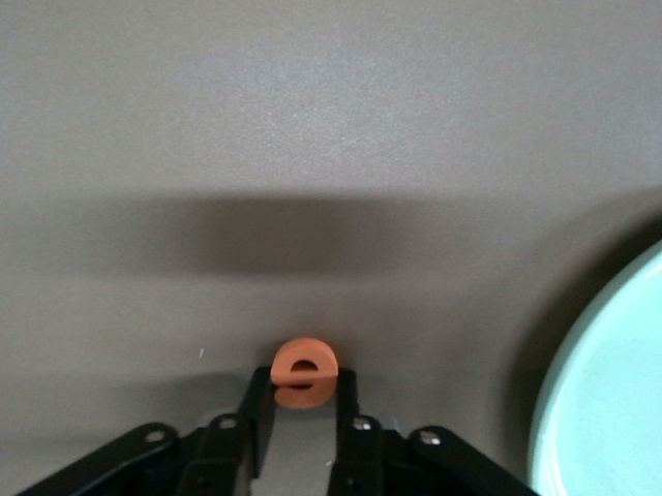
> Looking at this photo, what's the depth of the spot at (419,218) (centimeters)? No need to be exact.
15cm
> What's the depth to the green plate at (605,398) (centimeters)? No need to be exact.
16cm
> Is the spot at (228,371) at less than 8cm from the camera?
nope
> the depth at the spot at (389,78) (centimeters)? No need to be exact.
14cm
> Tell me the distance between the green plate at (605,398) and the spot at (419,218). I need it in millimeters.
106mm
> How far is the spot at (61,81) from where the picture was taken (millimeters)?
135mm
